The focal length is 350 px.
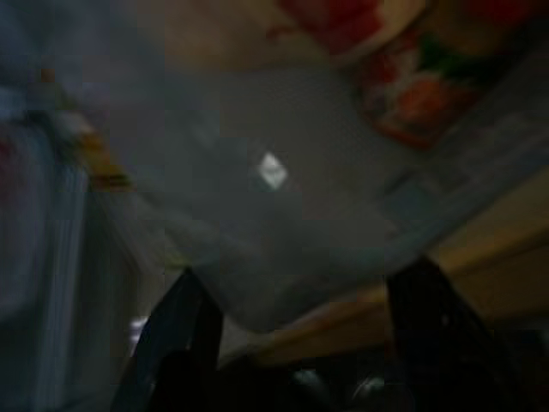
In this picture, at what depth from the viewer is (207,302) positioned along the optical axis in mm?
79

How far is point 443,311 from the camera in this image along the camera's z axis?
0.256 ft
